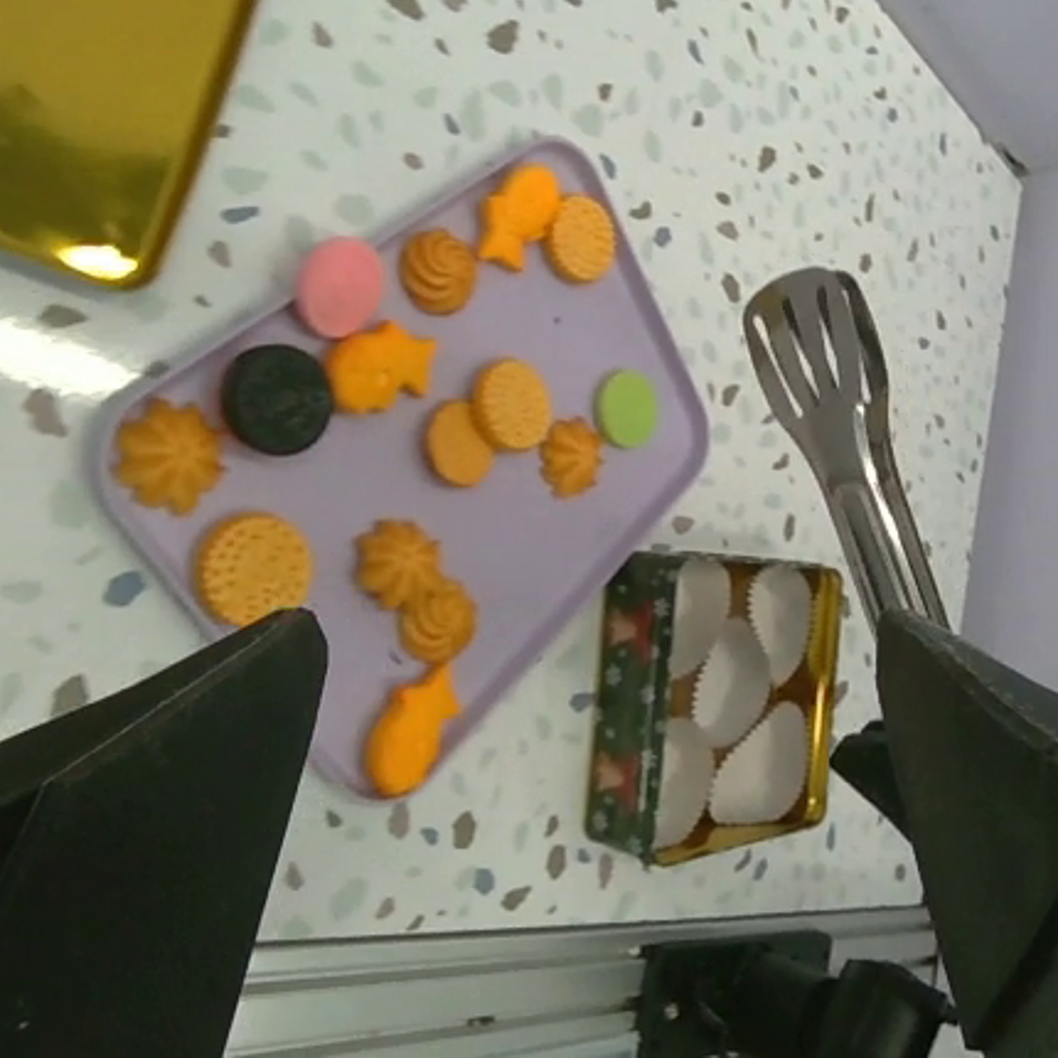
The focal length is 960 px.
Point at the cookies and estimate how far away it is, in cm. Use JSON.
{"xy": [508, 399], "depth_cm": 48.0}
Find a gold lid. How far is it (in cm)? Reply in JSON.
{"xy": [30, 62], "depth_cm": 33.9}
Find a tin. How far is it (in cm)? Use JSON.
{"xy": [626, 702], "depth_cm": 53.1}
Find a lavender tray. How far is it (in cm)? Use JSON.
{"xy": [581, 544], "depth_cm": 53.6}
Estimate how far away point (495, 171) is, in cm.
48.0
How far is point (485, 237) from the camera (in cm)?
47.5
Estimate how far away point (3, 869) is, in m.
0.07
